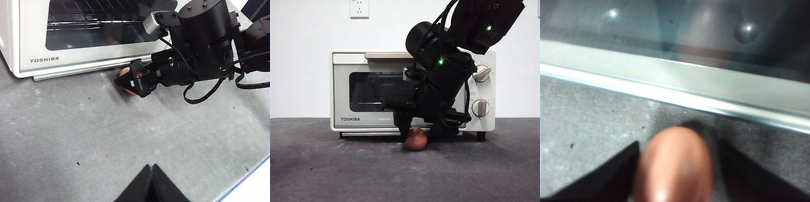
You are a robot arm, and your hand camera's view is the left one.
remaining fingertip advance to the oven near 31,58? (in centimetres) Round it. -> about 22 centimetres
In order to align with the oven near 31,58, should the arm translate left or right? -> left
